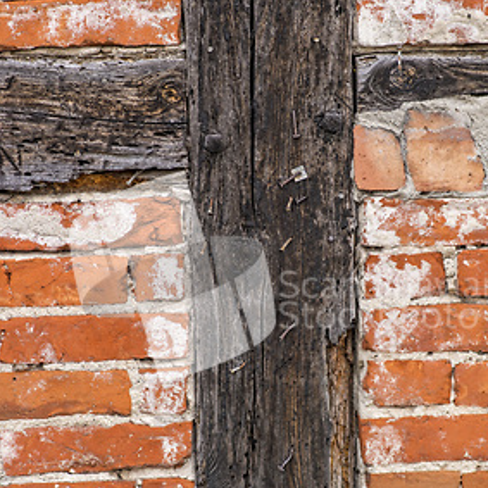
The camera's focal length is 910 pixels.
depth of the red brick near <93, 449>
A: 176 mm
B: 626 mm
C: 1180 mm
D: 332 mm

C

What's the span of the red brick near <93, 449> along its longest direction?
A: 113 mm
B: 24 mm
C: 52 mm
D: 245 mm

D

